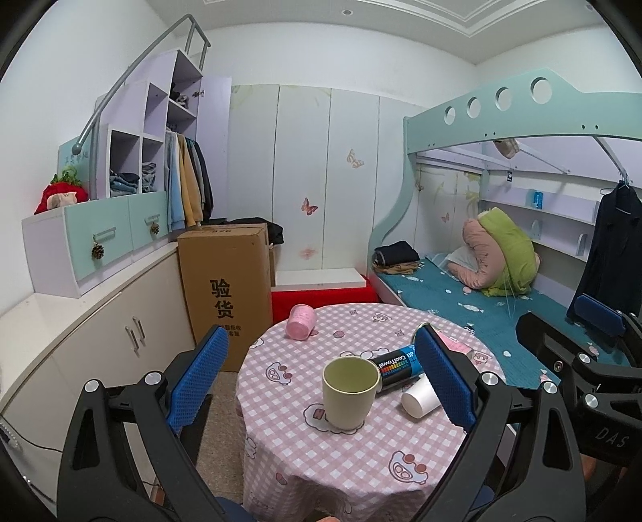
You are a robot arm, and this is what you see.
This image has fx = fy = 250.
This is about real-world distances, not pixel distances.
Going straight from the spot at pixel [307, 63] to the spot at pixel [210, 93] covers 0.8 meters.
The spot at pixel [307, 63] lies at roughly 1.5 meters from the camera.
For the spot at pixel [274, 290] versus the spot at pixel [367, 237], the deeper object is the spot at pixel [367, 237].
The spot at pixel [404, 98] lies at roughly 1.7 meters from the camera.
The camera sees the spot at pixel [360, 286] at a depth of 1.7 meters.
Measured from the camera, the spot at pixel [444, 90] is 1.7 meters away.
